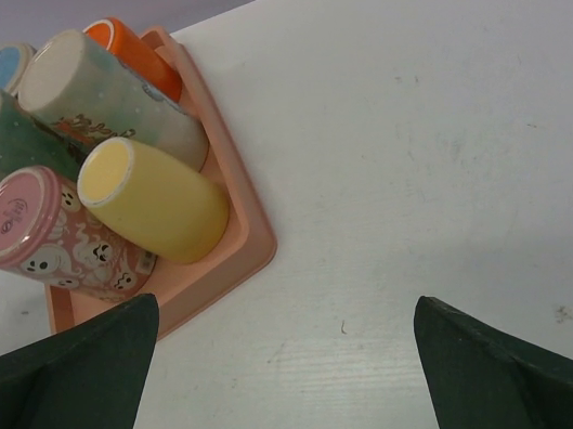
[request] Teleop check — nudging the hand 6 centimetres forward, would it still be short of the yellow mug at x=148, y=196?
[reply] yep
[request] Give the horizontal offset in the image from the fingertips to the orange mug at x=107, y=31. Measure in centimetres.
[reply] 17.6 centimetres to the left or so.
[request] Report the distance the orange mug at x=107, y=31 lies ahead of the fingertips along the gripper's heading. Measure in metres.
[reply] Still 0.340 metres.
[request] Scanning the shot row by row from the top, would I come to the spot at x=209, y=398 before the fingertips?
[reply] Nope.
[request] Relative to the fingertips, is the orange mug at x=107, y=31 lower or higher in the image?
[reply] In the image, the orange mug at x=107, y=31 appears higher than the fingertips.
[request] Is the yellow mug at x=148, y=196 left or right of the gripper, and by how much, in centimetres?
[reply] It comes to 10.2 centimetres to the left.
